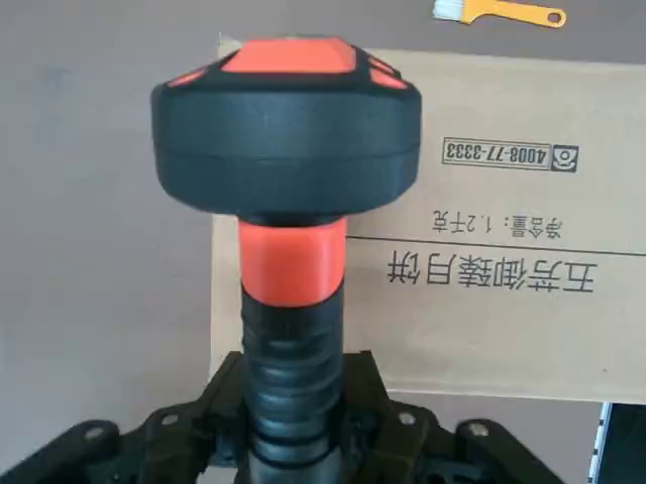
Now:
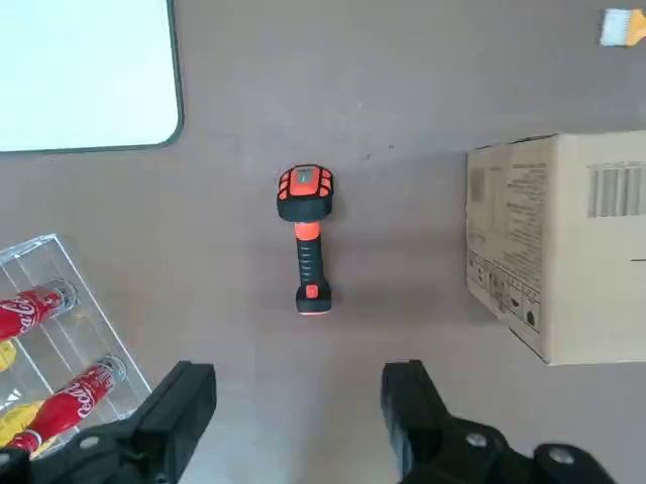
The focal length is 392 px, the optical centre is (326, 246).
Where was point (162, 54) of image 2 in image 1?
out of view
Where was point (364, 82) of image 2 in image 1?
[157, 25]
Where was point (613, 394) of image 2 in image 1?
hidden
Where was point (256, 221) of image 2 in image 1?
[16, 180]
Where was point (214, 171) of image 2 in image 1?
out of view
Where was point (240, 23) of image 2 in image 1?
out of view
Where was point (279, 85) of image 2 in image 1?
[53, 15]
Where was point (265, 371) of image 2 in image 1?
[16, 372]
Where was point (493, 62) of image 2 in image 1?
[310, 19]
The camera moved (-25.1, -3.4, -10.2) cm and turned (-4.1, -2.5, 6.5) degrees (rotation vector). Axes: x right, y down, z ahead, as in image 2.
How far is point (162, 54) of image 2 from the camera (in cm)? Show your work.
In image 1: out of view, so can't triangulate
Estimated depth ≈ 52.9 cm
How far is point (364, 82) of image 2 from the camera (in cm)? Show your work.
In image 1: (157, 25)
Lens distortion: small
With the camera's turn undone = (157, 25) rotated by (4.1, 2.5, -6.5) degrees = (144, 12)
Disparity in x = 144 − 364 = -220 px
Pixels from centre = 144 − 326 = -182 px
Depth = (focal length × move right − pixels from centre × move ahead) ÷ disparity = (392 × (-25.1) − (-182) × (-10.2)) ÷ (-220) = (-9839.2 − 1856.4) ÷ (-220) = -11695.6 ÷ (-220) = 53.2 cm
